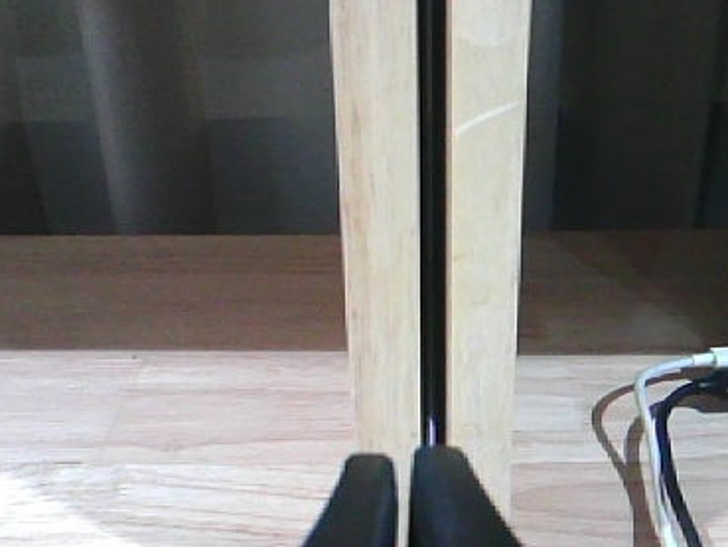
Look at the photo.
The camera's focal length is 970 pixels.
Given the spot at pixel column 300, row 307 and the spot at pixel column 399, row 358, return the one closer to the camera. Answer: spot at pixel column 399, row 358
Which is further off, the spot at pixel column 488, row 301 or the spot at pixel column 115, row 93? Answer: spot at pixel column 115, row 93
Distance of the spot at pixel column 107, row 16 from the lens? (Unit: mm) Leave out the unit. Answer: 592
